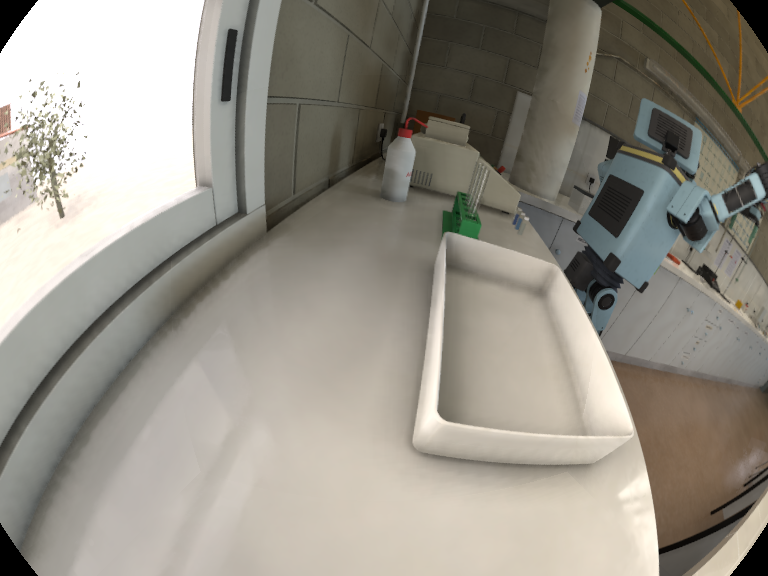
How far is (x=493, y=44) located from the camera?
3.790 ft

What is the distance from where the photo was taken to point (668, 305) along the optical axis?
4.057 feet

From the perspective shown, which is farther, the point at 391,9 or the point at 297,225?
the point at 391,9

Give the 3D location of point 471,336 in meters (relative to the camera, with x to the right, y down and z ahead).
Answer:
(0.102, 0.057, 0.302)

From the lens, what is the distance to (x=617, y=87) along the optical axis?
3.361 ft

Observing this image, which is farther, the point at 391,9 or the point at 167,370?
the point at 391,9

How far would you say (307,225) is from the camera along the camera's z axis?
0.469 m

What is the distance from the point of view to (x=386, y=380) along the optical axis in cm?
24.2

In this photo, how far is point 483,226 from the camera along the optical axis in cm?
61.8

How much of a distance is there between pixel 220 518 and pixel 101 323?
204 millimetres

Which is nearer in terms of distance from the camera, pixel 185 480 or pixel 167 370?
pixel 185 480

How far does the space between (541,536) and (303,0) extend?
73.9 centimetres

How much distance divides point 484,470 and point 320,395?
0.154 meters

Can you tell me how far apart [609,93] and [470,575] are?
2.407m

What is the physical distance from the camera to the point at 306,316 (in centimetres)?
29.1

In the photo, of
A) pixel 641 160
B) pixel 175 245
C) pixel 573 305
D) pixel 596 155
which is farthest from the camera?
pixel 596 155

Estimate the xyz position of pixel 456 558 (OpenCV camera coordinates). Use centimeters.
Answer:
(5.1, 18.9, 11.7)

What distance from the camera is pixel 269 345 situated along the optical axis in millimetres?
249

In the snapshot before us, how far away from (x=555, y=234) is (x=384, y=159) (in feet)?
3.209

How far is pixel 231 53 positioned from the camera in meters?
0.203

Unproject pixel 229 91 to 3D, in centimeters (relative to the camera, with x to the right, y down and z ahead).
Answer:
(-19.2, -24.4, 23.6)

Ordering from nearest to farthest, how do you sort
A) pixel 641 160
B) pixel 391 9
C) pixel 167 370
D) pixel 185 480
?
pixel 185 480 < pixel 167 370 < pixel 641 160 < pixel 391 9

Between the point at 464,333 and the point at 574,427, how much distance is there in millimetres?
170
